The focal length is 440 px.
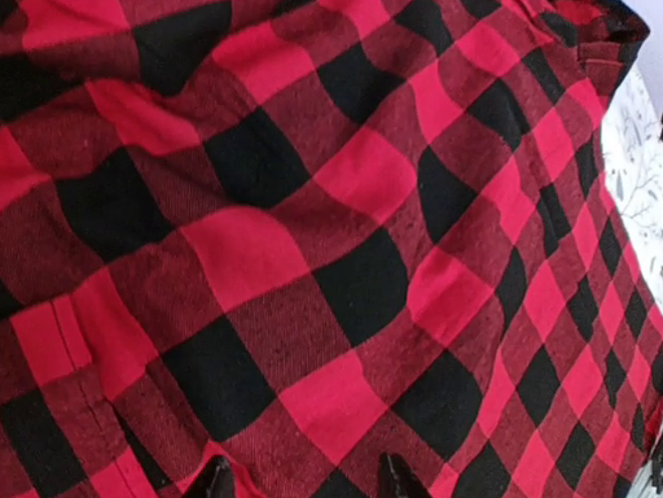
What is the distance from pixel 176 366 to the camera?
0.156 metres

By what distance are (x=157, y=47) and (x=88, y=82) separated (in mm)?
43

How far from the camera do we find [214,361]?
16.2 cm

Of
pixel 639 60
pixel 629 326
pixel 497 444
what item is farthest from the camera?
pixel 639 60

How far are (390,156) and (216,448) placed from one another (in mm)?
150

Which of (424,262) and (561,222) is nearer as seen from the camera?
(424,262)

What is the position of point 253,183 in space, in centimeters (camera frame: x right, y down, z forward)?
(-3.3, -2.8, 18.5)

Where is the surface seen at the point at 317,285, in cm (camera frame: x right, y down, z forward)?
(-0.6, 1.5, 18.0)

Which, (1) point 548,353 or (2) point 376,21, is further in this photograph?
(1) point 548,353

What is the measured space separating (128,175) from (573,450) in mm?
337

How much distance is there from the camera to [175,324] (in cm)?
15.7

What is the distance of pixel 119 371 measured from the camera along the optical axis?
0.480 ft

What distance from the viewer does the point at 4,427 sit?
11.3cm

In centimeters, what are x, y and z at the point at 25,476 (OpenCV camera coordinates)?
(-10.5, 7.9, 11.3)

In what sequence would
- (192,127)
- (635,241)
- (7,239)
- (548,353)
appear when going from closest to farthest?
(7,239) < (192,127) < (548,353) < (635,241)

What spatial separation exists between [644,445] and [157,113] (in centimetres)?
46.5

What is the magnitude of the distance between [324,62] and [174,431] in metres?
0.179

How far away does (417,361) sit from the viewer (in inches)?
8.09

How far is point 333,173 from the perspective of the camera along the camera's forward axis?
7.91 inches

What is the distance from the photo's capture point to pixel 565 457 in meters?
0.270

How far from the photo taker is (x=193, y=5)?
0.445 ft

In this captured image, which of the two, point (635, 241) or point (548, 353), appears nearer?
point (548, 353)

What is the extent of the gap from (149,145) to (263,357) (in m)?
0.098
